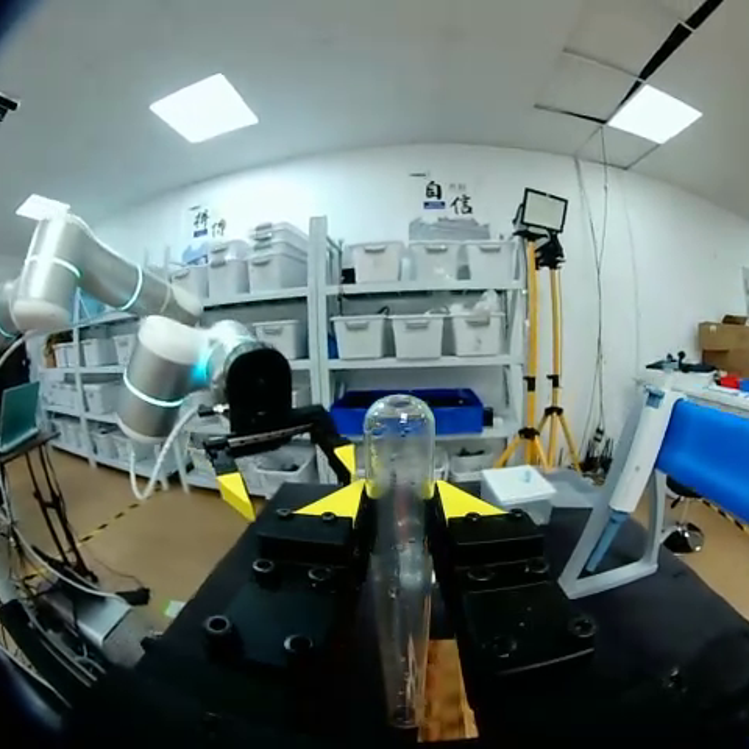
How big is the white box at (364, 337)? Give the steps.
Real span ≈ 25.5 cm
Edges: (336, 337), (383, 337)
Span in the image = 383 - 336 = 47 px
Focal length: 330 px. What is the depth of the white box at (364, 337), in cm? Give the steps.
Distance = focal length * real span / span in the image = 330 * 25.5 / 47 = 179.0 cm
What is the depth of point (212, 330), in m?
0.448
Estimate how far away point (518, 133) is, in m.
1.966
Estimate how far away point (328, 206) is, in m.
2.284
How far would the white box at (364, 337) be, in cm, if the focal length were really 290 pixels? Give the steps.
Distance = focal length * real span / span in the image = 290 * 25.5 / 47 = 157.3 cm
